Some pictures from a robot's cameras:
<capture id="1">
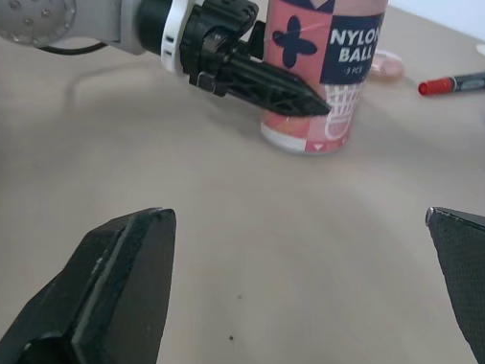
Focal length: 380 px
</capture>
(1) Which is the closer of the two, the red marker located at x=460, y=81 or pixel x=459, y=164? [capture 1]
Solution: pixel x=459, y=164
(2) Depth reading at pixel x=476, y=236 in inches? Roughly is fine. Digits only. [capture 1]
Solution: 3
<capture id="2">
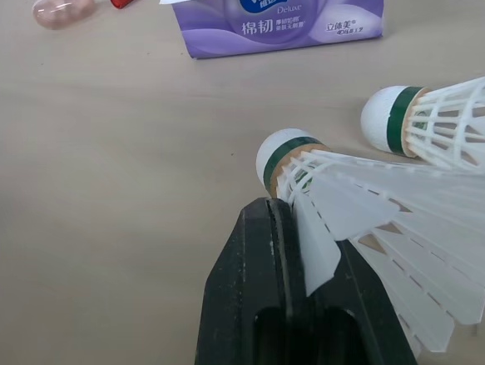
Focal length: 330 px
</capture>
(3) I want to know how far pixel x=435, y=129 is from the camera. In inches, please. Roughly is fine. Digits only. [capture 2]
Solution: 5
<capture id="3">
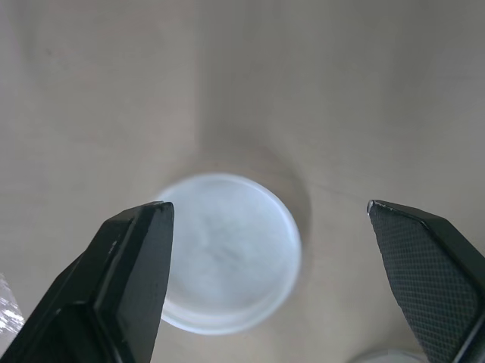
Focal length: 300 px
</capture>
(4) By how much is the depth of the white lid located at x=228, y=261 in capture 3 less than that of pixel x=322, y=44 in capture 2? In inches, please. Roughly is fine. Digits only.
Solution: 3
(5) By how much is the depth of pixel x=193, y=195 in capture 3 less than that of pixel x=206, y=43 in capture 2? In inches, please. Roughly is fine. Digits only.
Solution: 3
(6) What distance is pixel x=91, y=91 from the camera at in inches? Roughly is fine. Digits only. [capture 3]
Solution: 4
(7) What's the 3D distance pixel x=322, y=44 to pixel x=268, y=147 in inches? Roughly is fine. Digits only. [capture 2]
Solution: 4
